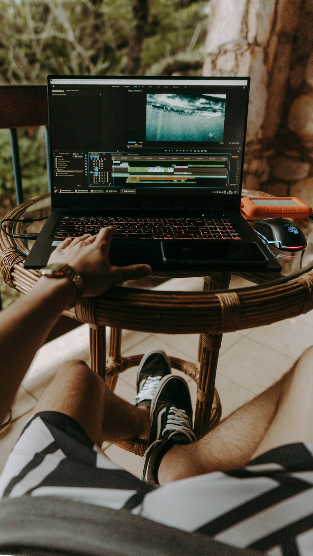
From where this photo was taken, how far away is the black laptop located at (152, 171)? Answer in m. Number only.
0.771
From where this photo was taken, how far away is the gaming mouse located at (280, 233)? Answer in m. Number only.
0.693
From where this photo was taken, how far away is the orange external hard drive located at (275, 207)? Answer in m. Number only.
0.794
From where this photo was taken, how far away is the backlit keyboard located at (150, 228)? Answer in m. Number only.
0.709
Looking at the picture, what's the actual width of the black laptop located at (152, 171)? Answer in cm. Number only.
35.5
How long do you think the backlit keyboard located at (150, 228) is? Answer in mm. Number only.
294
